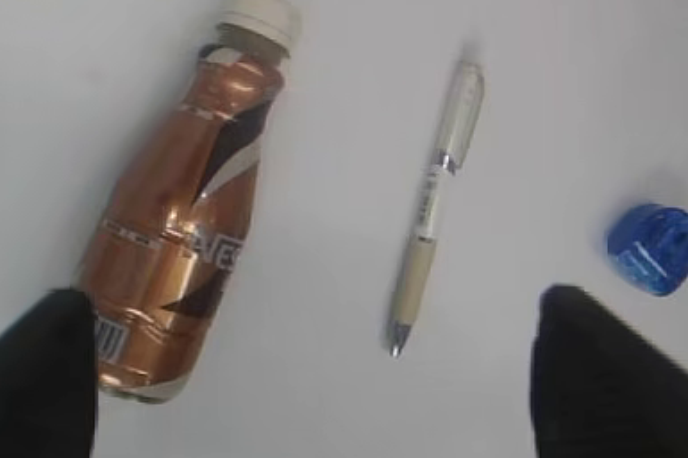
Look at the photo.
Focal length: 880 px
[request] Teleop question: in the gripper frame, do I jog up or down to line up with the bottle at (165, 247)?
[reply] down
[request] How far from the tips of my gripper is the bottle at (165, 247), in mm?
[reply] 214 millimeters
